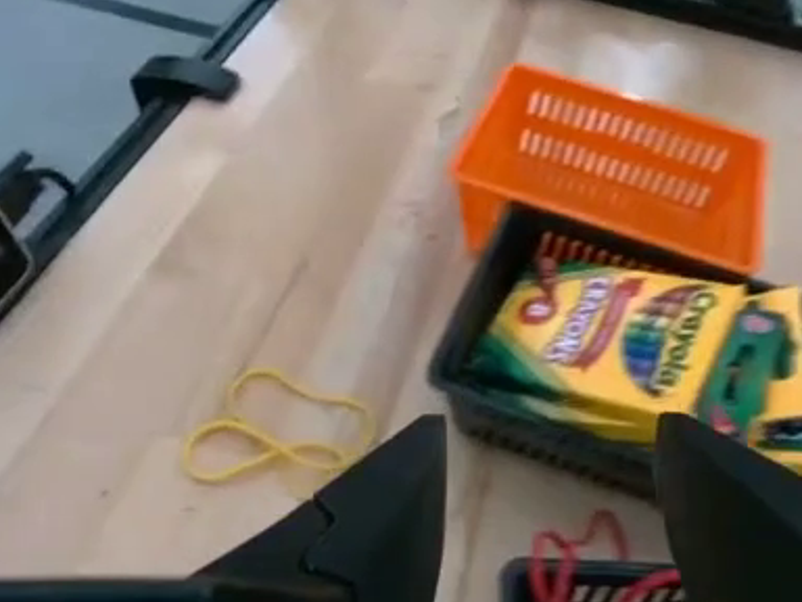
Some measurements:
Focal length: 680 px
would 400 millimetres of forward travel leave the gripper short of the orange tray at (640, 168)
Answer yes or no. no
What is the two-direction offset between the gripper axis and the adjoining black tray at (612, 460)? The in-plane displacement from the gripper axis to the adjoining black tray at (612, 460) amounts to 39 millimetres to the right and 84 millimetres down.
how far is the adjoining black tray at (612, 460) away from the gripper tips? Something like 158 millimetres.
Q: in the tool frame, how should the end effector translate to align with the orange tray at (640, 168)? Move 82 millimetres to the right and 1 millimetre up.
